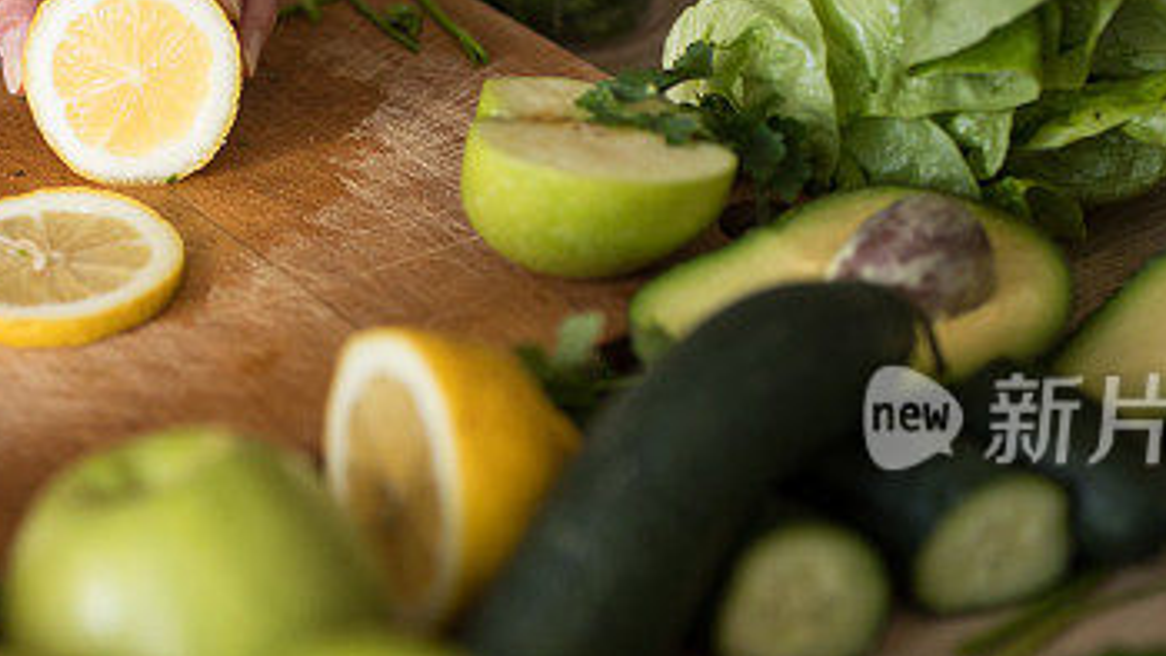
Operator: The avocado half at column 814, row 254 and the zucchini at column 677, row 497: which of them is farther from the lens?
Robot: The avocado half is more distant.
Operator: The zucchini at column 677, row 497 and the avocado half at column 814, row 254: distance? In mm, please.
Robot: approx 118 millimeters
